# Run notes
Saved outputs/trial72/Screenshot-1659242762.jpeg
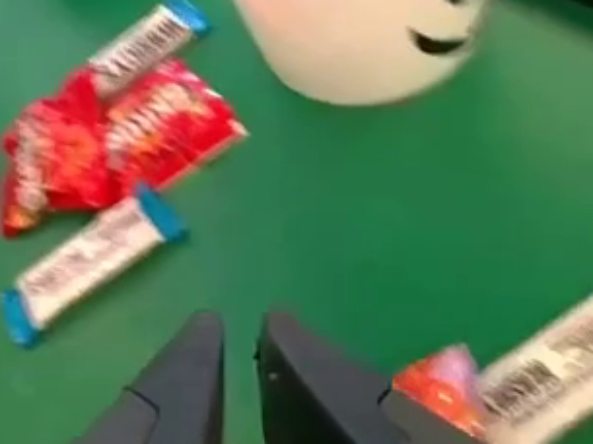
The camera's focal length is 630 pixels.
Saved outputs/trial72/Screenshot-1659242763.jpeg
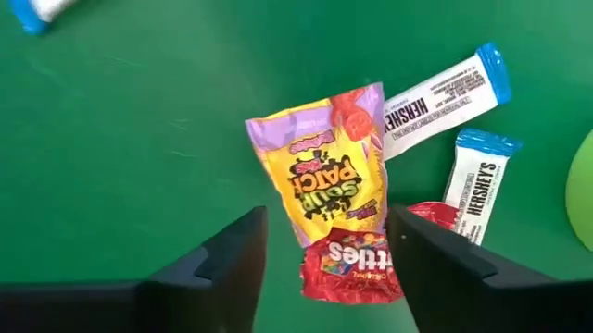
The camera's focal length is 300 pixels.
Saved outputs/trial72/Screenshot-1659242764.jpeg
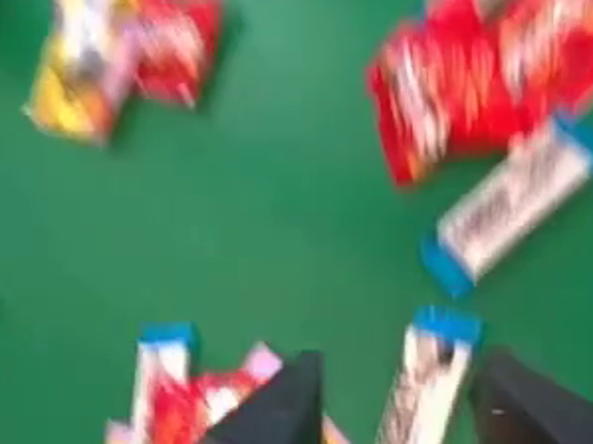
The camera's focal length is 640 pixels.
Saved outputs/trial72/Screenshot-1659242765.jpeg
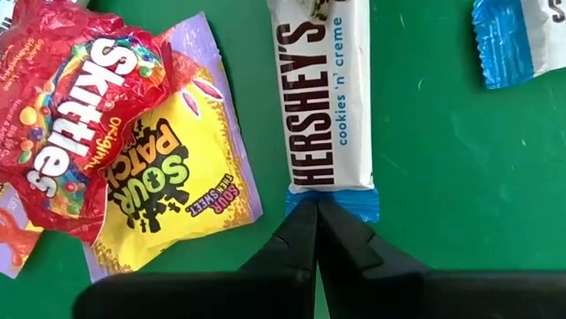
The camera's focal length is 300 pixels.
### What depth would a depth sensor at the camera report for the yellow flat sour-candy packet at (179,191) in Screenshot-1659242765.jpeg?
about 10.4cm

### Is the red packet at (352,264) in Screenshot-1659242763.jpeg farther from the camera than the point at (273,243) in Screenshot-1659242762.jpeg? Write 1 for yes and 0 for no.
0

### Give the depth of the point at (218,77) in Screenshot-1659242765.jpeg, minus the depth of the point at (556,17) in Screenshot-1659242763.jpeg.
-5.5cm

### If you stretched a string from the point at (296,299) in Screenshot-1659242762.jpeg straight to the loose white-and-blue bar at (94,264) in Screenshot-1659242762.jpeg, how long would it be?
about 9.5cm

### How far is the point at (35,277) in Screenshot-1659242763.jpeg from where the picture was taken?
about 19.4cm

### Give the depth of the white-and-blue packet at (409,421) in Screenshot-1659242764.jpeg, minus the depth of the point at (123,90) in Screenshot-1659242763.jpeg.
11.5cm

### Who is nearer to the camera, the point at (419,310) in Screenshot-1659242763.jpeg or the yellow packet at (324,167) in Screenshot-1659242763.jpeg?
the point at (419,310) in Screenshot-1659242763.jpeg

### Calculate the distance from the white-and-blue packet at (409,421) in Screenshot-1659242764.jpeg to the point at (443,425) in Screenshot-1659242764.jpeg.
about 1.6cm

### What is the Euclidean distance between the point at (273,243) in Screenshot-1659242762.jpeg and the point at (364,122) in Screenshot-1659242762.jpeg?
about 7.4cm

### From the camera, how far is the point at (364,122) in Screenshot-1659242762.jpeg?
about 31.0cm

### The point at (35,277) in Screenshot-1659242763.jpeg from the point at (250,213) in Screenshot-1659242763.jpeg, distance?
about 19.6cm

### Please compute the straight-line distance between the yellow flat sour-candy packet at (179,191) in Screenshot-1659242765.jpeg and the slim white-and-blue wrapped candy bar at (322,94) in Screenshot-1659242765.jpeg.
about 5.9cm

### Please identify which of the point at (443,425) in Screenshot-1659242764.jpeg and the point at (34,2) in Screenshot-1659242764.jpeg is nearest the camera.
the point at (443,425) in Screenshot-1659242764.jpeg

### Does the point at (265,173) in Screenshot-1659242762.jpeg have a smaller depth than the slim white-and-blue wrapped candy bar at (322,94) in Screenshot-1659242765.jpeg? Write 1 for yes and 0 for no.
0

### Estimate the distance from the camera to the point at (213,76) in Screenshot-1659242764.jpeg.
about 40.3cm

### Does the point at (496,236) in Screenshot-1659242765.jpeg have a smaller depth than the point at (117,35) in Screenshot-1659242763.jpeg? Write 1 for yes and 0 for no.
1

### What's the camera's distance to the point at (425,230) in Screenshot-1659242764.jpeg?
about 31.3cm

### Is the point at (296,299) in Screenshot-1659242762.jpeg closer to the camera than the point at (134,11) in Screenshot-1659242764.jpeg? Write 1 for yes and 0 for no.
1

